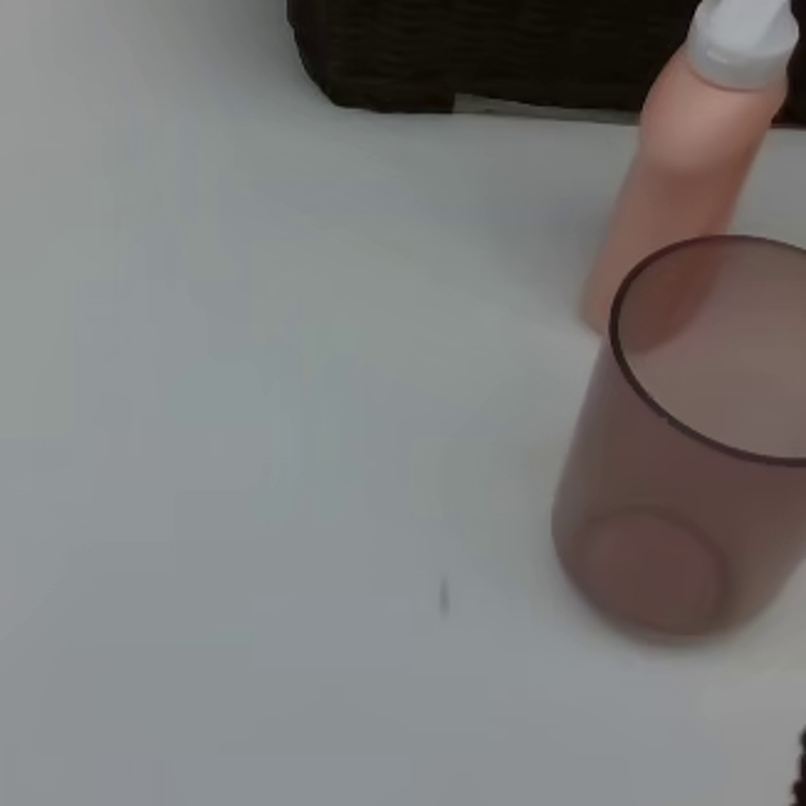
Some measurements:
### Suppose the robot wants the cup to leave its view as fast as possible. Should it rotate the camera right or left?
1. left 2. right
1. left

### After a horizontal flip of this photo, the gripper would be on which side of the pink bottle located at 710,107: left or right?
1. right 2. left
1. right

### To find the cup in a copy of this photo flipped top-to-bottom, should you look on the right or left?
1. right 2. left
1. right

